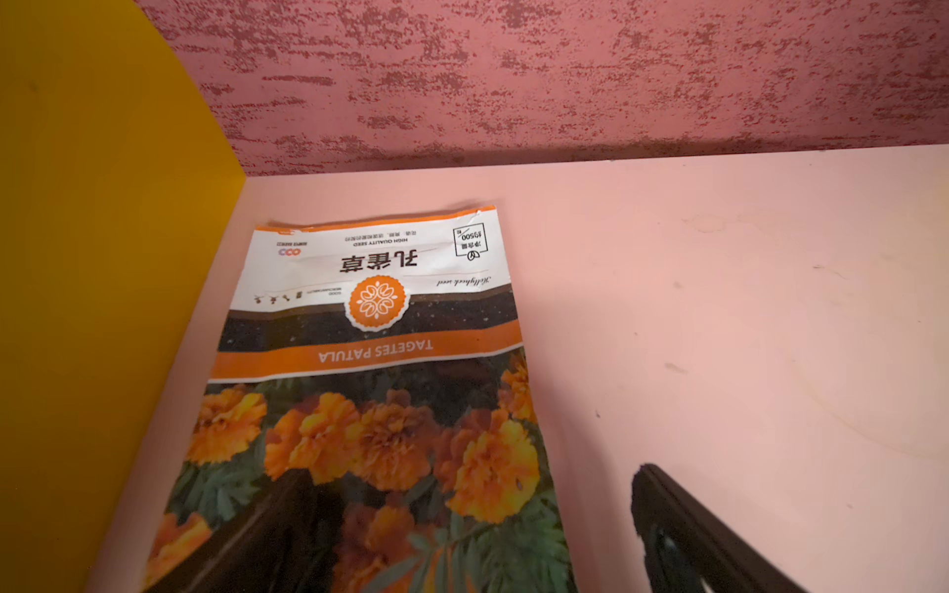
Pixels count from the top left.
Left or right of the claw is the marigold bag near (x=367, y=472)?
Left
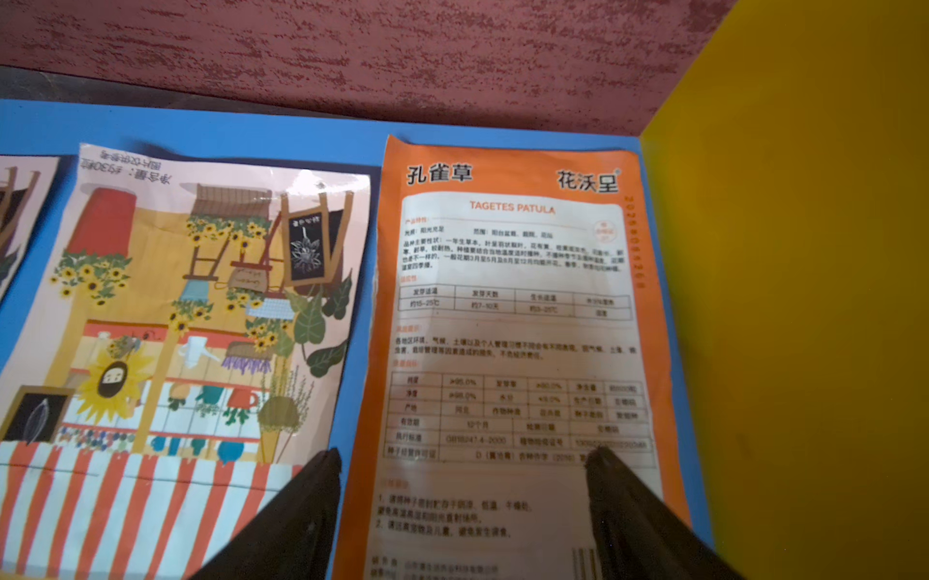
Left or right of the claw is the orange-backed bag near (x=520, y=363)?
Right
